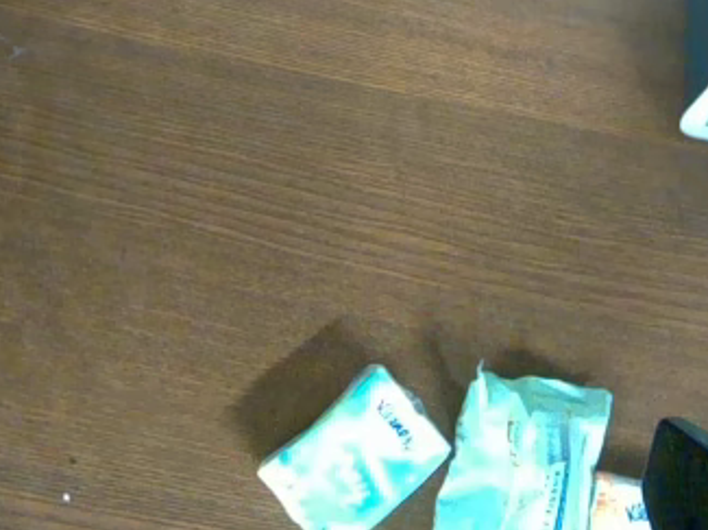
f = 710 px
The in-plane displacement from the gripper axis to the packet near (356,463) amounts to 1 in right and 7 in down.
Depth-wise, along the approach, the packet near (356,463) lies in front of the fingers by 6 in.
